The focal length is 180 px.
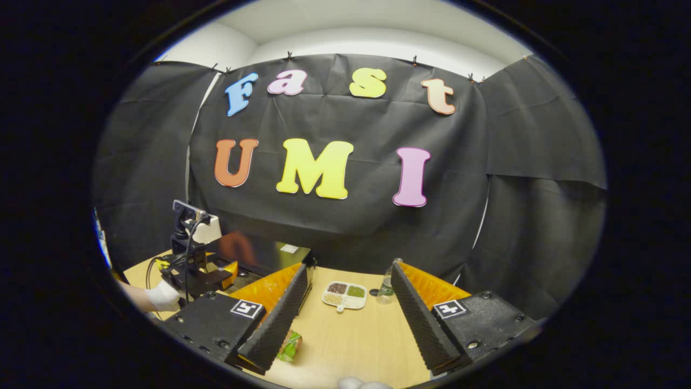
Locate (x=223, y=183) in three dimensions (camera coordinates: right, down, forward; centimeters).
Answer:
(-72.5, -9.5, 81.8)

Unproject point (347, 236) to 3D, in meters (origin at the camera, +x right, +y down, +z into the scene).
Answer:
(0.001, 0.205, 0.800)

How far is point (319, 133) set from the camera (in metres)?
0.777

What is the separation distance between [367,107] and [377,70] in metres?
0.310

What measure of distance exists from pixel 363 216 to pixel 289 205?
36.2cm

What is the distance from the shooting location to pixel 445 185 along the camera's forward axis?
0.733 metres

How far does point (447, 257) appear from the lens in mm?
754

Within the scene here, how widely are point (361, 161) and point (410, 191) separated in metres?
0.267

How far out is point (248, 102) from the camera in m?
0.753

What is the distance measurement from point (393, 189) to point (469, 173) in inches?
16.46

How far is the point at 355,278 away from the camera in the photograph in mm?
655

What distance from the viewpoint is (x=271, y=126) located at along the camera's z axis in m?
0.772

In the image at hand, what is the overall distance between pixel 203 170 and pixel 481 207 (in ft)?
5.417

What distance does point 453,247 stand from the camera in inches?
29.37

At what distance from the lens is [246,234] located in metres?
0.578

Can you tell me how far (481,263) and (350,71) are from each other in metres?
1.340

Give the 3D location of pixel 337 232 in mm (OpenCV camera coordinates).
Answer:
(-50, 182, 803)

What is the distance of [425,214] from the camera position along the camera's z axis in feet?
2.482
